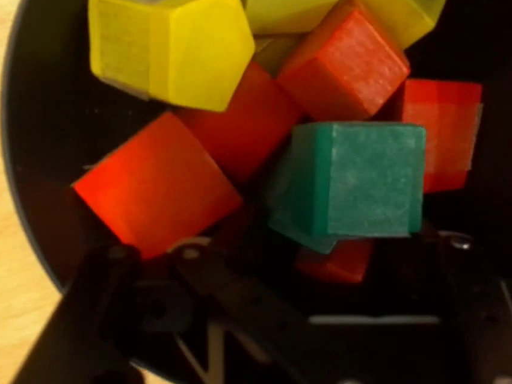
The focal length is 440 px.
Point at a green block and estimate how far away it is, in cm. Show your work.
Pixel: (375, 180)
Endpoints: (290, 179), (422, 181)
Size in pixels = sqrt((422 - 290)**2 + (181 - 179)**2) = 132 px
Real size ~ 3.8 cm
Distance from the camera = focal length * real size / size in pixels = 440 * 3.8 / 132 = 12.7 cm
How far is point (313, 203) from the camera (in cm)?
12.1
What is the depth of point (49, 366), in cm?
8.0
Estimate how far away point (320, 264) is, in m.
0.14
